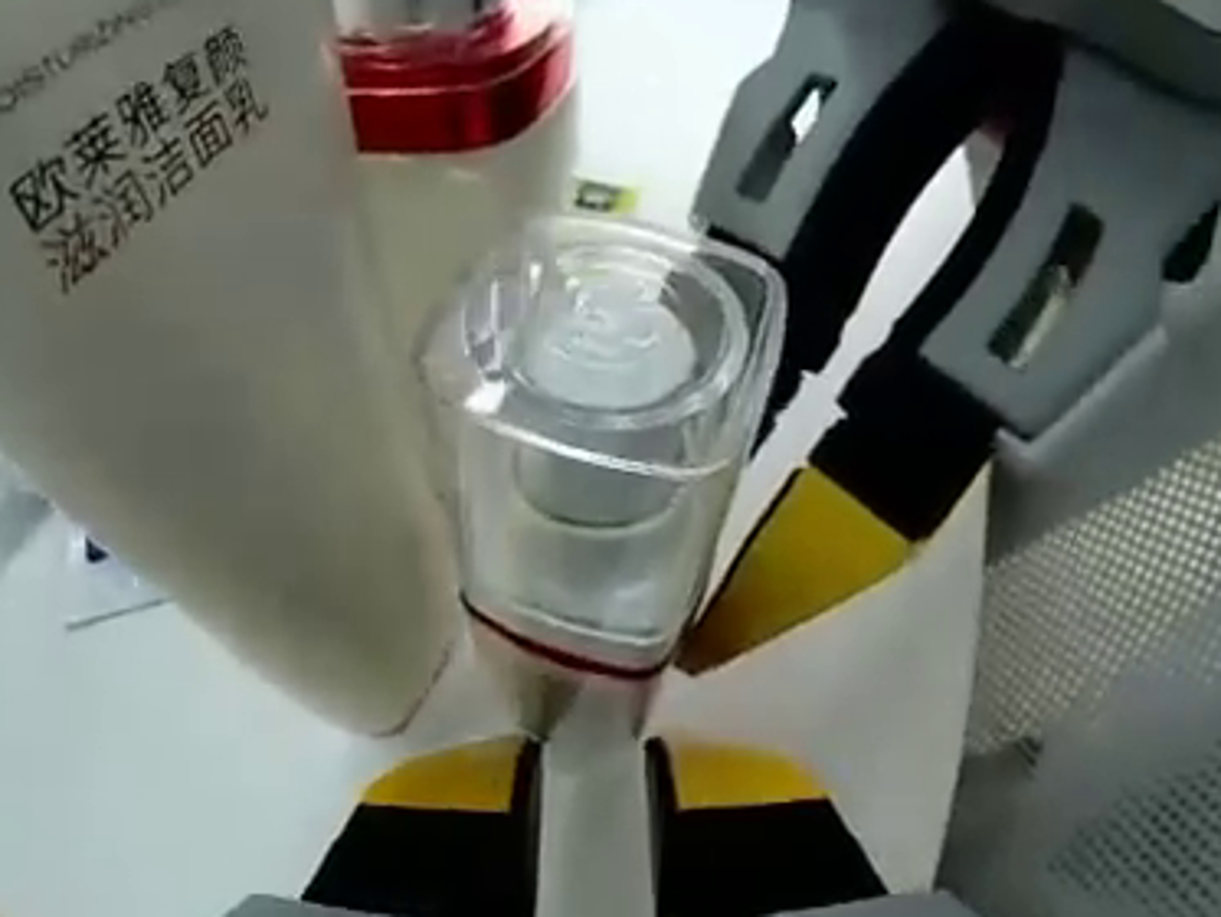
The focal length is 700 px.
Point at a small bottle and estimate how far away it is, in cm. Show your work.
Position in the image: (603, 358)
Opposite edges: (447, 437), (724, 516)
Apparent span = √((724 − 447)² + (516 − 437)²) = 288 px
Physical span ≈ 2.8 cm
Distance from the camera = focal length × physical span / apparent span = 700 × 2.8 / 288 = 6.8 cm
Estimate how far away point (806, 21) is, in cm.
10.3
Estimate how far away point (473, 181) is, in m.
0.079
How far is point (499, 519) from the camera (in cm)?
6.6
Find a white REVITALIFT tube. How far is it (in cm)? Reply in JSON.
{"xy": [145, 234], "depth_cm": 3.9}
